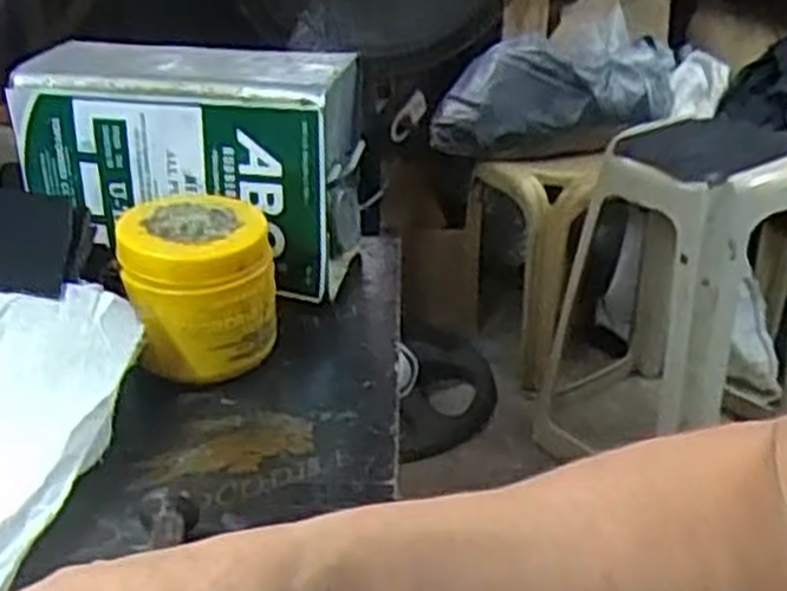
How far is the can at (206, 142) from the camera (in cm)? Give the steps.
Endpoints: (15, 148), (365, 148)
True size ≈ 25.6 cm
Size in the image = 365 - 15 = 350 px
Focal length ≈ 940 px
Distance from the camera = focal length * true size / size in the image = 940 * 25.6 / 350 = 68.8 cm
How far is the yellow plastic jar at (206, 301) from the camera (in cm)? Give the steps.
Endpoints: (195, 194), (195, 384)
True size ≈ 12.2 cm
Size in the image = 384 - 194 = 190 px
Distance from the camera = focal length * true size / size in the image = 940 * 12.2 / 190 = 60.4 cm
